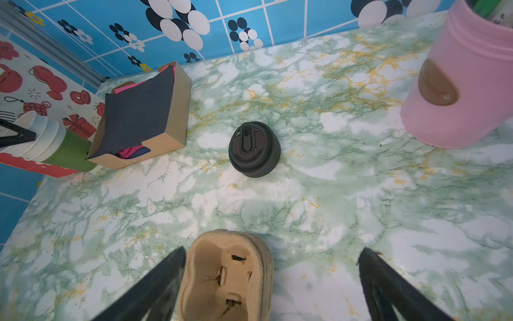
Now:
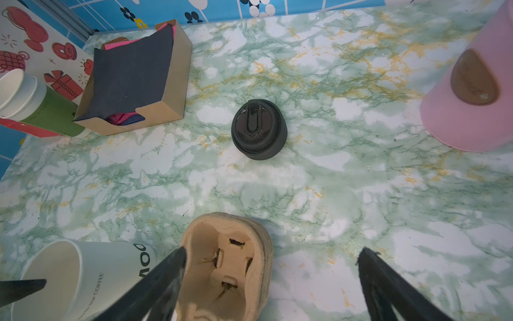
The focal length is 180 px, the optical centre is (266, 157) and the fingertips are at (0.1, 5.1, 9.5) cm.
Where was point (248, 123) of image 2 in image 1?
[243, 144]
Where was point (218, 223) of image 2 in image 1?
[218, 238]
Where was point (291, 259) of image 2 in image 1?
[292, 271]
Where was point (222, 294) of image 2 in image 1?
[226, 311]
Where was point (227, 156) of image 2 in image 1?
[226, 177]
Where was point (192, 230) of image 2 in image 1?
[194, 249]
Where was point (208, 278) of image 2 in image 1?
[213, 296]
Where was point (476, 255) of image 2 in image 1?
[473, 249]
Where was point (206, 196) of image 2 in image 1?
[209, 217]
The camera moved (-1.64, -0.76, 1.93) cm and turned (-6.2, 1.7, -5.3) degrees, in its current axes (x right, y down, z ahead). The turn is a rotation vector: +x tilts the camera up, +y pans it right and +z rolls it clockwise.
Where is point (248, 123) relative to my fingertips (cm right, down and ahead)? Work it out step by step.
Same point in image 1: (243, 144)
Lens distortion: small, but non-square pixels can throw off triangulation
Estimated depth ≈ 28.1 cm
Right of the camera ≈ -2.9 cm
Down from the camera ≈ -4.9 cm
Offset = (right, down, depth) − fingertips = (-2.9, -4.9, 28.1) − (0.1, 5.1, 9.5) = (-3.0, -10.0, 18.6) cm
If I closed now, would that point be between the fingertips? no
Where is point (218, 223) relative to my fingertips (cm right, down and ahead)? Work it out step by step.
Same point in image 1: (218, 238)
Lens distortion: small
Without the rotation = (218, 238) rotated by (6.2, -1.7, 5.3) degrees = (208, 211)
Shift in y = 211 − 223 = -12 px
Pixels from centre = 211 − 157 = 54 px
Depth = (focal length × move down − pixels from centre × move ahead) / shift = (180 × (-0.76) − 54 × 1.93) / (-12) = (-136.8 − 104.22) / (-12) = -241.02 / (-12) = 20.1 cm
Right of the camera ≈ -5.4 cm
Down from the camera ≈ 6.9 cm
Offset = (right, down, depth) − fingertips = (-5.4, 6.9, 20.1) − (0.1, 5.1, 9.5) = (-5.5, 1.8, 10.6) cm
If I closed now, would that point be between the fingertips? no
